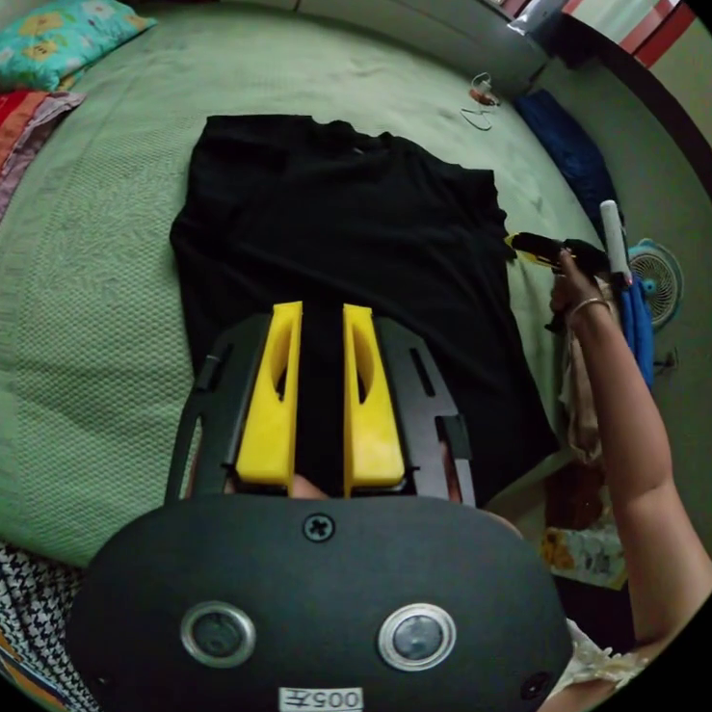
The spot at (90, 278): more than 0.1 metres from the lens or not? True or false? True
Say whether the spot at (501, 140) is located less than 0.3 metres from the camera that shot this. True or false? False
Quick one: the spot at (388, 161) or the spot at (102, 223), which is farther out from the camera? The spot at (388, 161)
What distance separates the spot at (444, 243) from the camera? 0.457 metres
Let me know the depth of the spot at (414, 326). 0.394 metres
Along the viewing direction, how far away is the spot at (146, 371)? 0.261 metres
